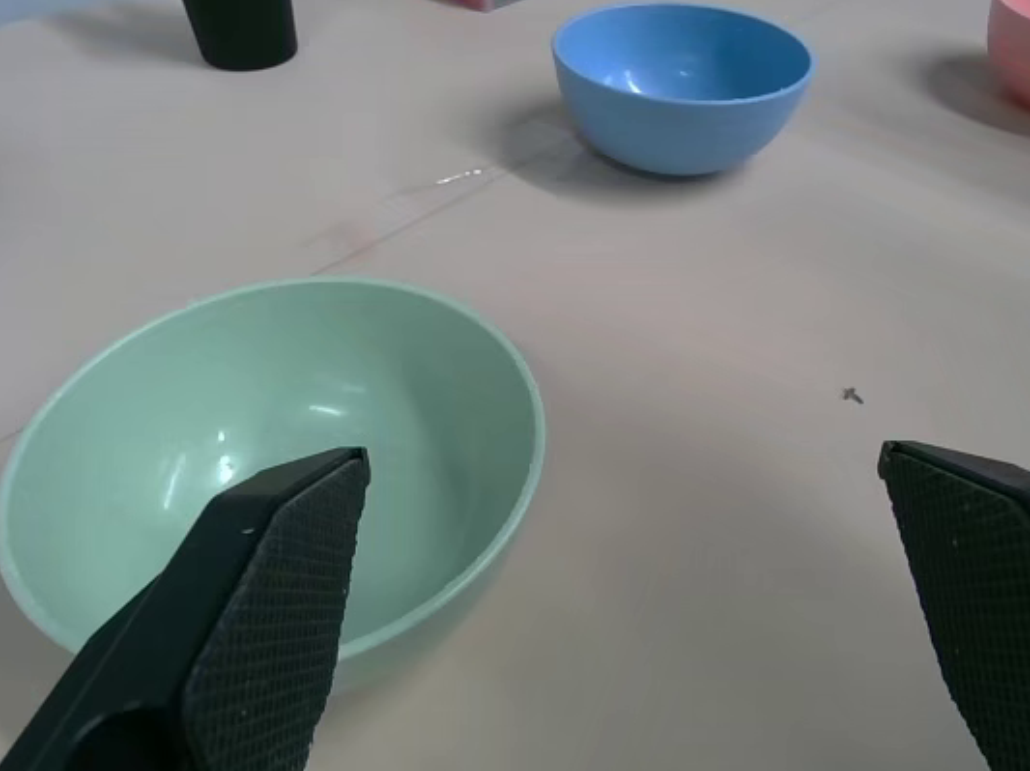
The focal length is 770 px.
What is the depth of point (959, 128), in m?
0.47
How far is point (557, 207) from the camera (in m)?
0.40
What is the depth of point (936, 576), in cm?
8.9
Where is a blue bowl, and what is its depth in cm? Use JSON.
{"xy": [721, 107], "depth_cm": 35.8}
